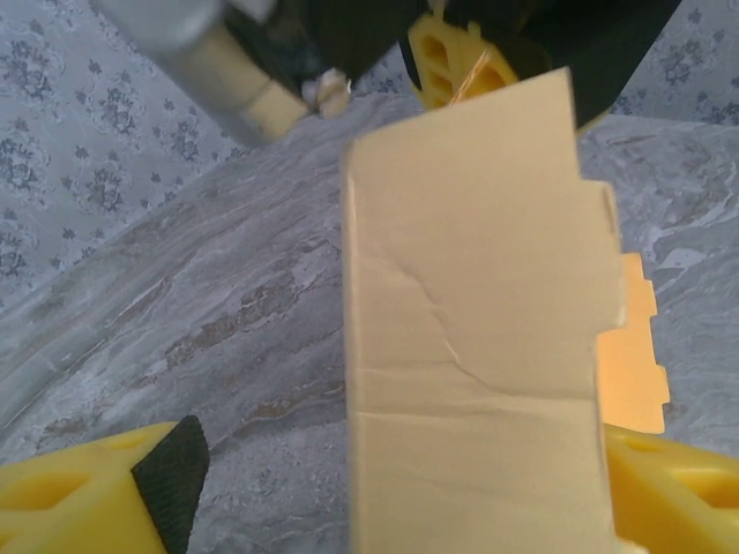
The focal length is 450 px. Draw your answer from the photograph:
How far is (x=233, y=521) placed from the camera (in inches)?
9.81

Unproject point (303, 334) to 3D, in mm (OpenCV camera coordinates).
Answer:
(-54, 43, 343)

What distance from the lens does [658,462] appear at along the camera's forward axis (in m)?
0.071

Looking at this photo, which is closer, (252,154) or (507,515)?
(507,515)

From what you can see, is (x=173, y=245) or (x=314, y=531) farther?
(x=173, y=245)

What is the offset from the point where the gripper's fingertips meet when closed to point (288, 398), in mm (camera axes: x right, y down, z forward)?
(-59, 46, 210)

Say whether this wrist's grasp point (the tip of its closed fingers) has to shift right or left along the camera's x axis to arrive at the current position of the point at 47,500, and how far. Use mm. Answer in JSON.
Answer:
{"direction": "left", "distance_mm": 52}

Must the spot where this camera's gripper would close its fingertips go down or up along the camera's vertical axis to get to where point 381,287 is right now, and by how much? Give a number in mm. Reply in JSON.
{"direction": "up", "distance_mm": 33}

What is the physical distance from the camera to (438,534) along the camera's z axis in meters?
0.067

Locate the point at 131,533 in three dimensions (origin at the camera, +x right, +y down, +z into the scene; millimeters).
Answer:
(-38, 39, 69)

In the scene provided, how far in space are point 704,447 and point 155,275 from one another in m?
0.437

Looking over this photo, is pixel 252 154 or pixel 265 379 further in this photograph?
pixel 252 154

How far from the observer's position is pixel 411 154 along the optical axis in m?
0.075

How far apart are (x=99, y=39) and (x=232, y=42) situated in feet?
1.720

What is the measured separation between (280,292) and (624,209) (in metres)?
0.304

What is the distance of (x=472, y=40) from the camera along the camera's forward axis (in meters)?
0.106

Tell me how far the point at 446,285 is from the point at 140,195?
1.815ft

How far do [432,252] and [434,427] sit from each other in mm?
27

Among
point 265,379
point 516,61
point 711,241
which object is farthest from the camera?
point 711,241

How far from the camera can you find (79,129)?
1.508 feet

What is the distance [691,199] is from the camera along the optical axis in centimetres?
38.5

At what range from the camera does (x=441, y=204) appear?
72 mm

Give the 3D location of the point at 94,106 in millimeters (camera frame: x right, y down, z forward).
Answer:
(-292, -178, 466)

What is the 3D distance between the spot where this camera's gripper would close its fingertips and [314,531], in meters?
0.180

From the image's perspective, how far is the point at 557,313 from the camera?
0.215 feet

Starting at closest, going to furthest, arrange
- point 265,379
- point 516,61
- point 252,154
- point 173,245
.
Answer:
point 516,61 → point 265,379 → point 173,245 → point 252,154

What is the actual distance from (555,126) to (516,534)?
6.0cm
